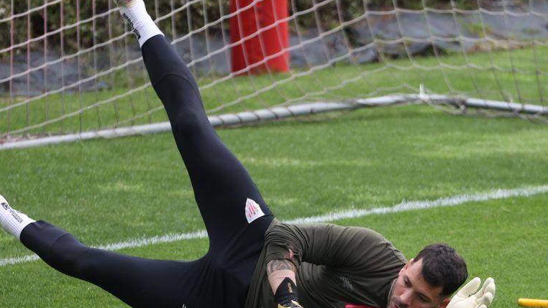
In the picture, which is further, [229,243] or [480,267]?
[480,267]

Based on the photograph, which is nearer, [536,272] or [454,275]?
[454,275]

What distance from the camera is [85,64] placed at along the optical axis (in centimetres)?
2503

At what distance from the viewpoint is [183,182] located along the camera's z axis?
15673 millimetres

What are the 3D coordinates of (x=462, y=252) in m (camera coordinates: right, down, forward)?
(1.08, 0.56, 12.09)

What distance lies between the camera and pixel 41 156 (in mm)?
16889

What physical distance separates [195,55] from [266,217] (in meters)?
18.6

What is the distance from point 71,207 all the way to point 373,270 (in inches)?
236

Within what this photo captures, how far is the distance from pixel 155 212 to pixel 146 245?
1.51 meters

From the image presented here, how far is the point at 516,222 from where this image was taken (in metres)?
13.5

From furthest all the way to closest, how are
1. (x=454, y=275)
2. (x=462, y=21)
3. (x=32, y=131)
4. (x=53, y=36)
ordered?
(x=462, y=21) > (x=53, y=36) > (x=32, y=131) > (x=454, y=275)

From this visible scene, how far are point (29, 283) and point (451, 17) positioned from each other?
20.3 m

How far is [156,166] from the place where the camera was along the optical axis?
54.2 ft

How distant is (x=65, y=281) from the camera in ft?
36.6

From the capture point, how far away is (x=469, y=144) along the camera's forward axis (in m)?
18.2

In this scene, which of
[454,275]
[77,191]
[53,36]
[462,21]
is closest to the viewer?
[454,275]

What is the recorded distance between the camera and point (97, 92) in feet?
71.4

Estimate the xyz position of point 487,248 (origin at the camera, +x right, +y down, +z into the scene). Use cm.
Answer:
(124, 55, 1226)

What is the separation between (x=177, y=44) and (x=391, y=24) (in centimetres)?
413

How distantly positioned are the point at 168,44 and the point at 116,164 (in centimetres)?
624

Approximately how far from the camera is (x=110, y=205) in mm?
14401

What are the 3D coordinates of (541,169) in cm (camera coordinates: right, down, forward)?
(208, 12, 1647)

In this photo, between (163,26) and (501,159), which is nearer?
(501,159)
